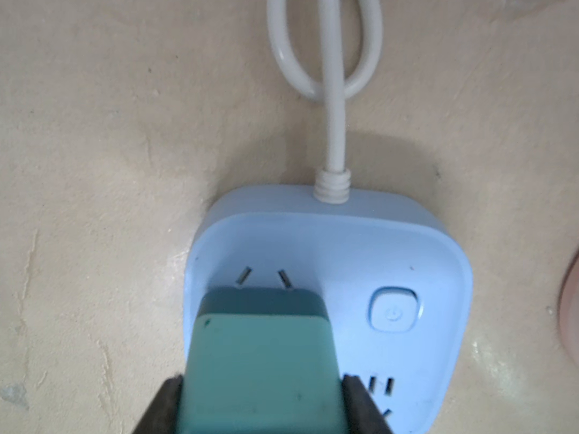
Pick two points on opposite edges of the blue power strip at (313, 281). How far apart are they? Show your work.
Real span: about 9.6 cm
Opposite edges: (196, 232), (461, 344)
Span in pixels = sqrt((461 - 196)^2 + (344 - 232)^2) = 288 px
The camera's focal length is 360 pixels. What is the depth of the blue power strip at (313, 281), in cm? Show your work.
Distance = focal length * real span / span in pixels = 360 * 9.6 / 288 = 12.0 cm
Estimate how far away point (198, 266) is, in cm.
11.8
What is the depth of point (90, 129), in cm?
14.0
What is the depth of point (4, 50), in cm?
13.1
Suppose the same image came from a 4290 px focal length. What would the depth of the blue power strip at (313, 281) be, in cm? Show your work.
Distance = focal length * real span / span in pixels = 4290 * 9.6 / 288 = 143.0 cm
